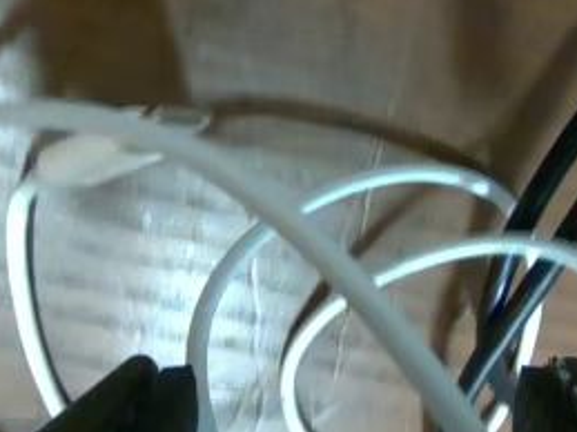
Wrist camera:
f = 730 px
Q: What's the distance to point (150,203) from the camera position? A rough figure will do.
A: Roughly 0.12 metres.
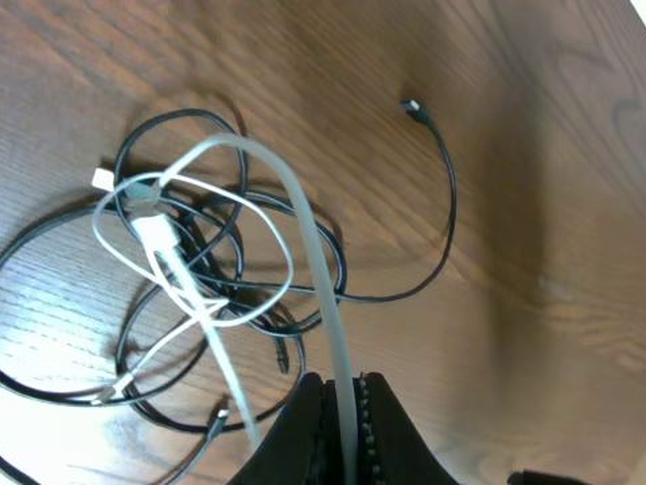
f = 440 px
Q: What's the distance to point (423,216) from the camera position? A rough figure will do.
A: Roughly 0.41 metres.
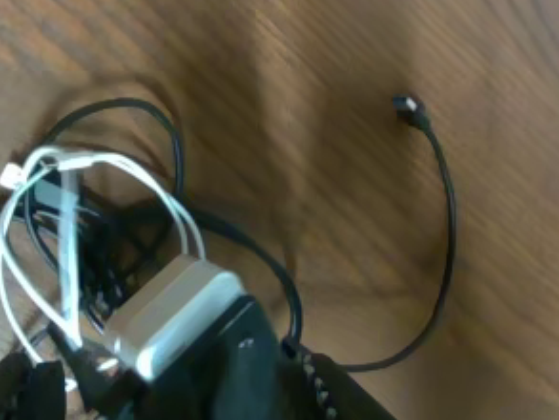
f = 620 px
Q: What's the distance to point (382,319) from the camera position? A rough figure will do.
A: Roughly 0.44 metres.
